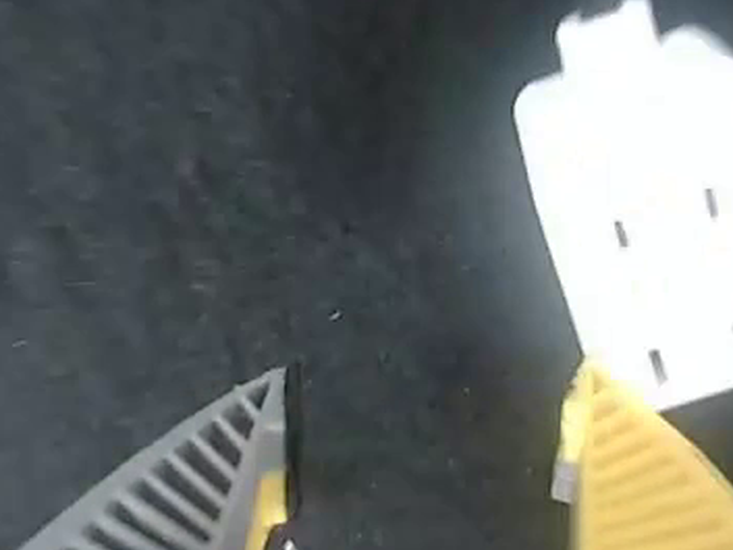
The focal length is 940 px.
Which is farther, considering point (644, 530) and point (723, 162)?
point (723, 162)

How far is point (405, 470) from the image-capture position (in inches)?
6.71

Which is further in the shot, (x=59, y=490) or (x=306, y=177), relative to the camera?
(x=59, y=490)

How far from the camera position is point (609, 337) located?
155 mm

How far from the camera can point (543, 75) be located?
0.14 meters

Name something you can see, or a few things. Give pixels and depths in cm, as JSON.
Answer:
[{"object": "white outlet block", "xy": [661, 231], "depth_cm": 14.8}]

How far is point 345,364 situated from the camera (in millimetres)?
161

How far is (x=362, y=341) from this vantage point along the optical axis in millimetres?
159

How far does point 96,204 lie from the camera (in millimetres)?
149

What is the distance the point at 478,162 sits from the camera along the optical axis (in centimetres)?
14.5

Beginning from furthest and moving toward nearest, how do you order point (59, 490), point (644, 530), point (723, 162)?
1. point (59, 490)
2. point (723, 162)
3. point (644, 530)

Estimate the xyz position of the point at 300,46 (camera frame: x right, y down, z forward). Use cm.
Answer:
(-1.0, -3.3, 13.8)

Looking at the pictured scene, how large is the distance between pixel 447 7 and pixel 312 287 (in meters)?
0.05

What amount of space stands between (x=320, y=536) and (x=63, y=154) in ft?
0.27

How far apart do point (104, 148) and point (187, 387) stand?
0.143 ft

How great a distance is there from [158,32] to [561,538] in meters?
0.12

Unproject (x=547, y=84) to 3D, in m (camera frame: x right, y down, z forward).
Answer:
(0.027, -0.028, 0.139)

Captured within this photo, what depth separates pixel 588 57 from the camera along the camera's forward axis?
0.14 m
